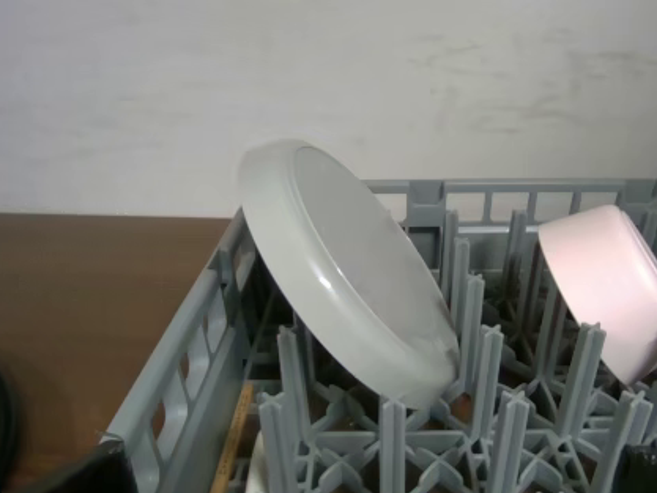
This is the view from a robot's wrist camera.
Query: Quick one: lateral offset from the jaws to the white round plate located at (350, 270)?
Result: left by 1.3 centimetres
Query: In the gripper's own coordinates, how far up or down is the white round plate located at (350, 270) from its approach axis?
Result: down by 2.7 centimetres
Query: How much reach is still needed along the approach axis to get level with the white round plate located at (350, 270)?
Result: 15.7 centimetres
